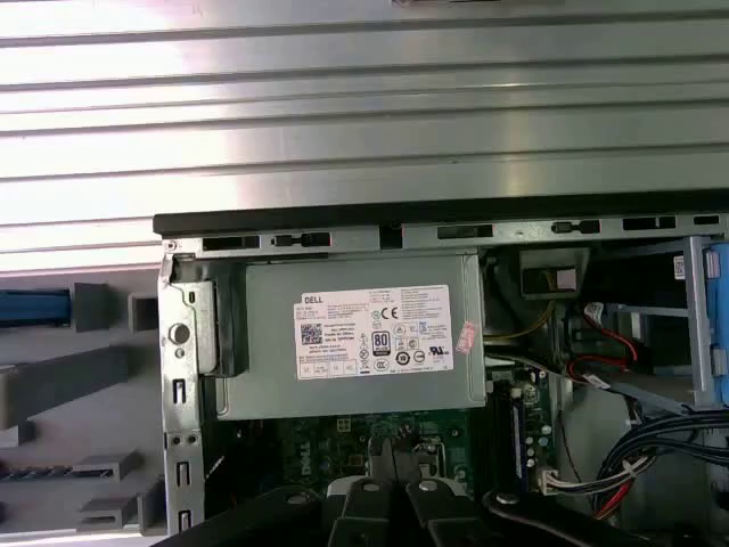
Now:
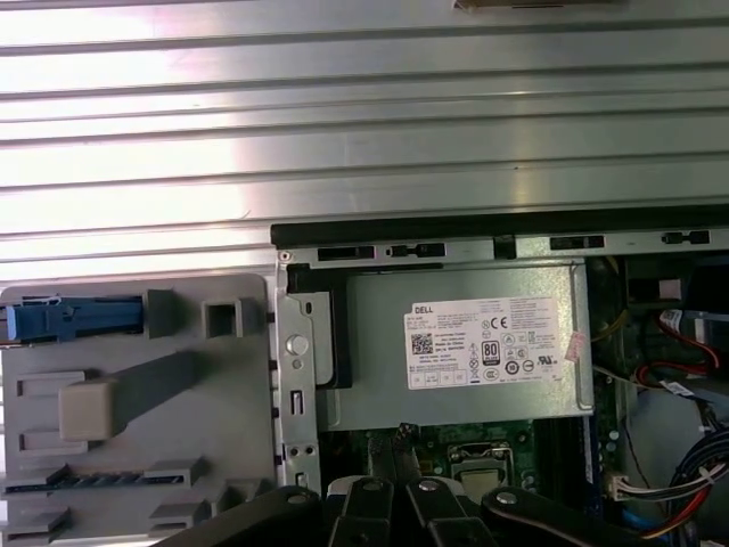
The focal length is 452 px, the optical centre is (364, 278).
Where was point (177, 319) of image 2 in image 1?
[110, 313]
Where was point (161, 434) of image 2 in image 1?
[94, 428]
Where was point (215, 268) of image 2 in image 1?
[151, 262]
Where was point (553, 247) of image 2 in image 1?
[440, 237]
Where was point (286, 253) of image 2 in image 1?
[172, 243]
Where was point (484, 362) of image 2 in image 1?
[374, 353]
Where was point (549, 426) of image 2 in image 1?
[482, 421]
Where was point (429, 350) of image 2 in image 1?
[319, 340]
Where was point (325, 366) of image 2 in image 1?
[207, 355]
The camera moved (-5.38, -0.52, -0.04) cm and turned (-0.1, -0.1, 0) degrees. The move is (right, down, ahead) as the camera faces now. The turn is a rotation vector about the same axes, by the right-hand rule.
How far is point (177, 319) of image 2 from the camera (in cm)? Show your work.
Match in image 1: (110, 313)
Lens distortion: small
Corrected for the turn = (110, 313) rotated by (0.1, 0.1, 0) degrees = (111, 312)
Shift in x = 111 - 177 = -66 px
Pixels from centre = 111 - 364 = -253 px
Depth = (focal length * move right - pixels from centre * move ahead) / shift = (452 * (-5.38) - (-253) * (-0.04)) / (-66) = (-2431.76 - 10.12) / (-66) = -2441.88 / (-66) = 37.0 cm
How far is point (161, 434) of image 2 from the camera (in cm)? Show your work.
Match in image 1: (94, 428)
Lens distortion: small
Corrected for the turn = (94, 428) rotated by (0.1, 0.1, 0) degrees = (95, 427)
Shift in x = 95 - 161 = -66 px
Pixels from centre = 95 - 364 = -269 px
Depth = (focal length * move right - pixels from centre * move ahead) / shift = (452 * (-5.38) - (-269) * (-0.04)) / (-66) = (-2431.76 - 10.76) / (-66) = -2442.52 / (-66) = 37.0 cm
